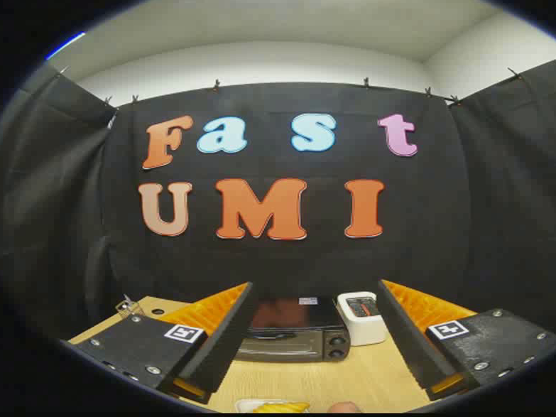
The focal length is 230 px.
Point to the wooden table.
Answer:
(346, 381)

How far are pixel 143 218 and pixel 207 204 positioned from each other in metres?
0.386

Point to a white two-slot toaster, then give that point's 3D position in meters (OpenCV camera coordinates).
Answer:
[363, 317], at (0.217, 0.342, 0.529)

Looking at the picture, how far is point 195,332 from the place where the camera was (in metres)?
0.082

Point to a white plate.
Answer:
[253, 405]

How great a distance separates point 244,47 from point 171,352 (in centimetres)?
211.4

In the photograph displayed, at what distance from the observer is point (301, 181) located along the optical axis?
941mm

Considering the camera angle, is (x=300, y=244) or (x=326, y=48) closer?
(x=300, y=244)

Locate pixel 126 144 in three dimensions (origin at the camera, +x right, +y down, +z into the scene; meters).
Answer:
(-0.846, -0.382, 1.015)

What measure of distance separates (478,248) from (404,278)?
420 mm

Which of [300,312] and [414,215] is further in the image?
[414,215]

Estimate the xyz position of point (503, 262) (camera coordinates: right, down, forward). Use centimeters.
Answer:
(97.9, 29.0, 62.6)

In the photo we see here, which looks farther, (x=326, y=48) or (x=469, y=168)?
(x=326, y=48)

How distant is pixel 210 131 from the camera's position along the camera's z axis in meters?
0.984

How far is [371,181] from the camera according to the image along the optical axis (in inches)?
36.07

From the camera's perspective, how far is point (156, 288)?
1.010 m

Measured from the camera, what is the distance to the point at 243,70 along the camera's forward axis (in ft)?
4.702

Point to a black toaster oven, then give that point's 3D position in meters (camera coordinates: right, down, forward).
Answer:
[296,338], at (0.029, 0.338, 0.449)

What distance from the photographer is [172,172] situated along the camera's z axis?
997 mm

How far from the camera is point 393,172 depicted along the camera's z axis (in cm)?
91.0

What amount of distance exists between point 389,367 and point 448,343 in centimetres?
59.3
